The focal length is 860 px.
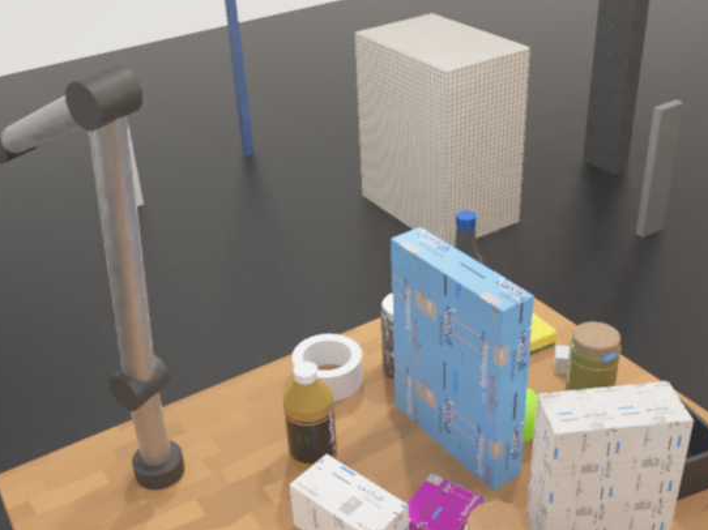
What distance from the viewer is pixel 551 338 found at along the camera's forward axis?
4.524ft

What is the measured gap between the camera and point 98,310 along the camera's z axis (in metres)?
2.863

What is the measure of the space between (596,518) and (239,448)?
495 millimetres

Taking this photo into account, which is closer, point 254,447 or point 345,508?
point 345,508

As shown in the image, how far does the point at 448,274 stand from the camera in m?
1.052

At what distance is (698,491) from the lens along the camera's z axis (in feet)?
3.672

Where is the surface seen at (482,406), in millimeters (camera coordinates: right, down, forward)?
(161, 177, 1087)

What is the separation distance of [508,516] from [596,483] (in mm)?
103

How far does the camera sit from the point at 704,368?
2.480 meters

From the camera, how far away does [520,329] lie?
3.344ft

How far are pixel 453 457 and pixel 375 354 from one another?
255 millimetres

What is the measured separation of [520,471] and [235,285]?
1.916 metres

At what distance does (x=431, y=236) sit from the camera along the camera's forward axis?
1131 millimetres

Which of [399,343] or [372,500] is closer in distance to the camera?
[372,500]

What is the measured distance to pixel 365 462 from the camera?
3.900 feet

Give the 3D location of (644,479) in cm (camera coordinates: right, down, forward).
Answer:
(32.0, 23.7, 96.4)

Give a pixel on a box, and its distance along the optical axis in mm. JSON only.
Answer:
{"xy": [440, 513], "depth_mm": 1069}
